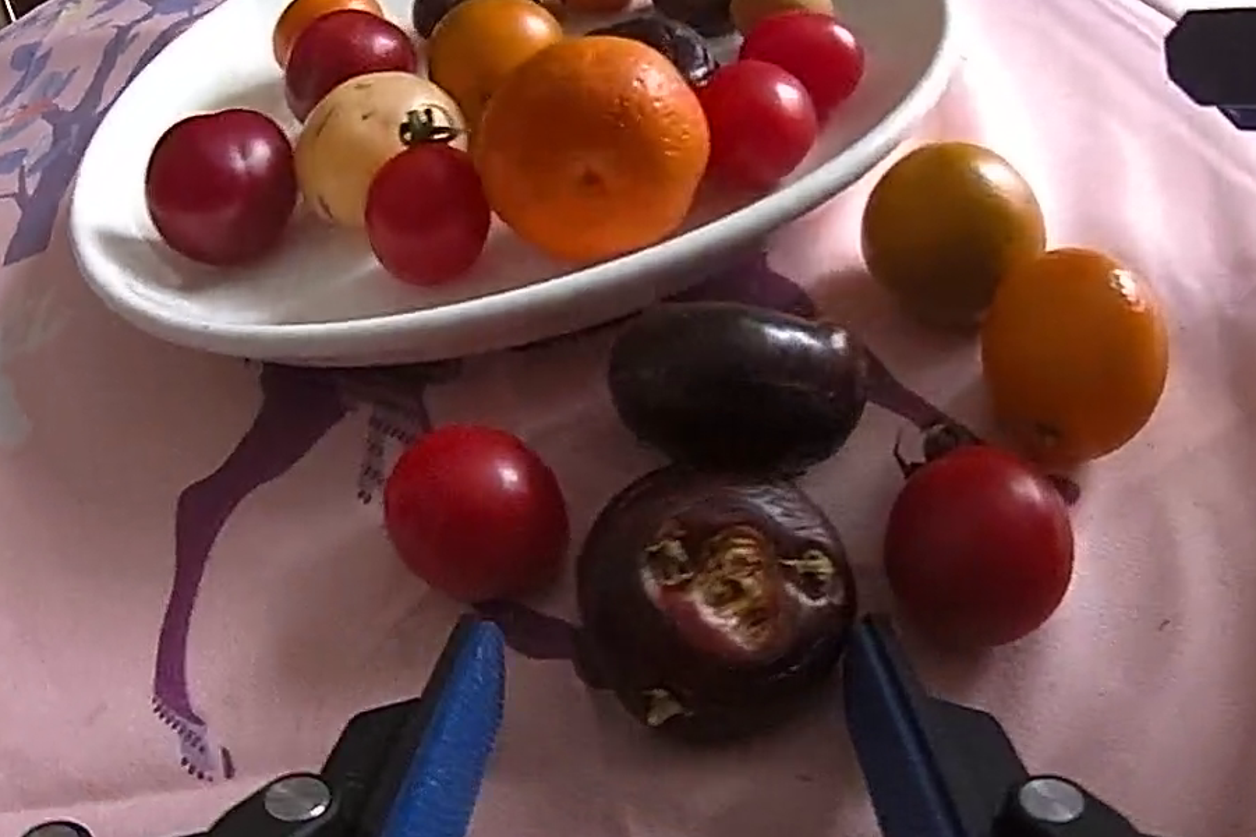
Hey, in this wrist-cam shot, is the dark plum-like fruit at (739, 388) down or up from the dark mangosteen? up
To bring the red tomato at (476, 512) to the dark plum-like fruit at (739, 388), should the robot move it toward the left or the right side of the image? right
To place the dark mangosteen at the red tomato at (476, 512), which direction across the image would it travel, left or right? left
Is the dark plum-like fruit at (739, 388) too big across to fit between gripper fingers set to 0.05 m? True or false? False
